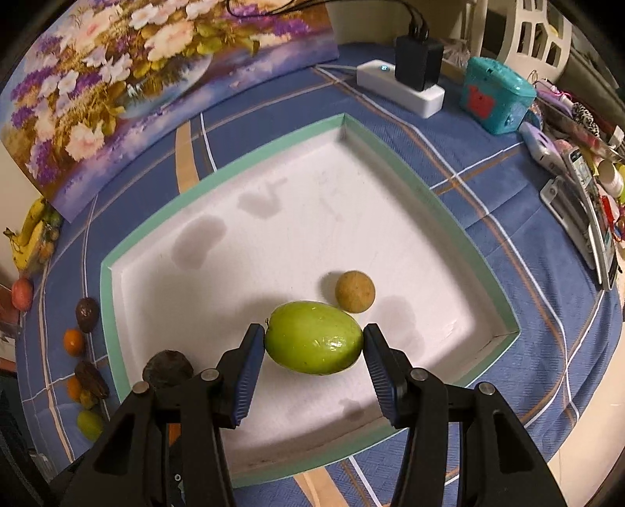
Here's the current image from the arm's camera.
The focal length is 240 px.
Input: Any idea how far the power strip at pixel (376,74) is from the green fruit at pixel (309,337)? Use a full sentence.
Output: The direct distance between the power strip at pixel (376,74) and the green fruit at pixel (309,337) works out to 30.4 centimeters.
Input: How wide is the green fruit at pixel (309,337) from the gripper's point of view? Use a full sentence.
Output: The estimated width of the green fruit at pixel (309,337) is 4.6 centimeters.
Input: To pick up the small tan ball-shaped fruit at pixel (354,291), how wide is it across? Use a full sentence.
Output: The width of the small tan ball-shaped fruit at pixel (354,291) is 2.4 centimeters.
